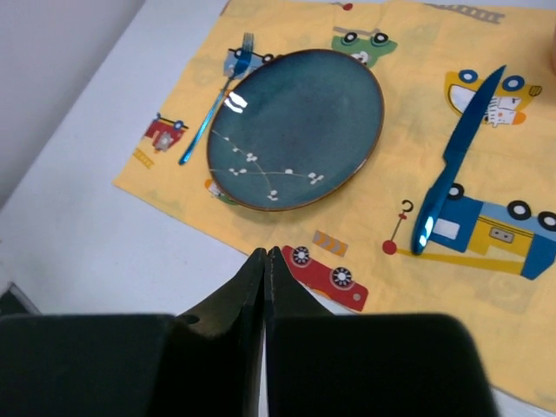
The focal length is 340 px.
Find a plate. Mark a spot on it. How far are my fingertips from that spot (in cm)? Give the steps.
Where the fingertips would meet: pixel (267, 255), depth ≈ 14.9 cm
Plate: pixel (296, 129), depth ≈ 40.8 cm
Ahead = object depth - fingertip depth = 40.8 - 14.9 = 25.9 cm
Right of the fingertips ≈ 2.5 cm
Down from the fingertips ≈ -11.5 cm
Distance = √(ahead² + right² + down²) = √(25.9² + 2.5² + (-11.5)²) = 28.4 cm
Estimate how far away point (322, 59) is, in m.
0.410
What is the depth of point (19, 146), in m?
0.623
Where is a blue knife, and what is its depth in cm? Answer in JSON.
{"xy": [472, 117], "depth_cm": 33.4}
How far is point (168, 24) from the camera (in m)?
0.614
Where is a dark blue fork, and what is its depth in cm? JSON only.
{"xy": [244, 60], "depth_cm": 49.8}
